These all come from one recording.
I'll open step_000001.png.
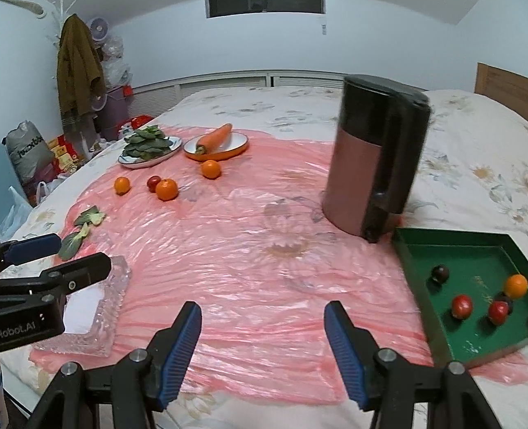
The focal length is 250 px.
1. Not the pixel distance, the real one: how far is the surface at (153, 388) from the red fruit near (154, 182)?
about 18.7 inches
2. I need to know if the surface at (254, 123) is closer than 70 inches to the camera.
yes
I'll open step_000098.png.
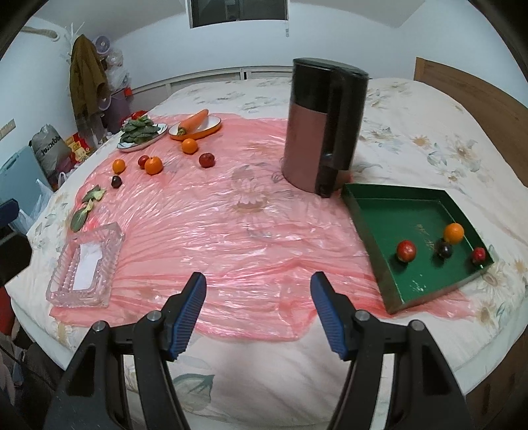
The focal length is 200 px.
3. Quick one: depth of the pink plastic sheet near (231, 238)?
about 10.6 inches
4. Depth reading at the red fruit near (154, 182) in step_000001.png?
about 18.8 inches
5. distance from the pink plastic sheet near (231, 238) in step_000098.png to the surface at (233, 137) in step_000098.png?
about 13.7 inches
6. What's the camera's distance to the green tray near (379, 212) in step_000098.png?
about 12.3 inches
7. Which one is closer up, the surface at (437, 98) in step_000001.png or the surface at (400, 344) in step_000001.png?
the surface at (400, 344) in step_000001.png
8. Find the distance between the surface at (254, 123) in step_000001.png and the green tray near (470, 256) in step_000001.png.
about 28.4 inches
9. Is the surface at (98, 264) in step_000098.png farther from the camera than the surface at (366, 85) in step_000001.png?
no
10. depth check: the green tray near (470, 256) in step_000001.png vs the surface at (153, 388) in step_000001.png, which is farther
the green tray near (470, 256) in step_000001.png
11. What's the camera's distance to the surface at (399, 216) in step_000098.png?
about 11.9 inches
